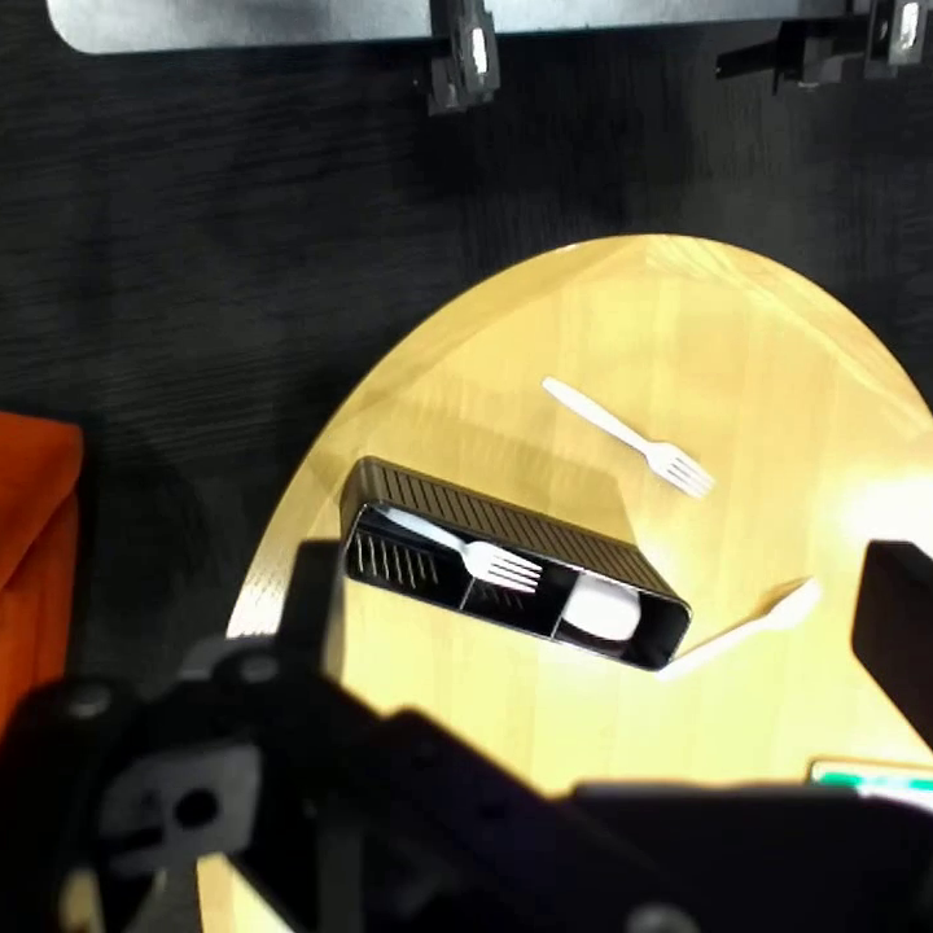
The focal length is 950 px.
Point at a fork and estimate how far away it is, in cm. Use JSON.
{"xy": [673, 464], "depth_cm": 76.2}
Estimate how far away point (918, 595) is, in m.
0.140
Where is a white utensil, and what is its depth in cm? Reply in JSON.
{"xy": [800, 600], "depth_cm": 81.0}
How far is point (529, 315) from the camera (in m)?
0.719
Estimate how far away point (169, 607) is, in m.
1.377
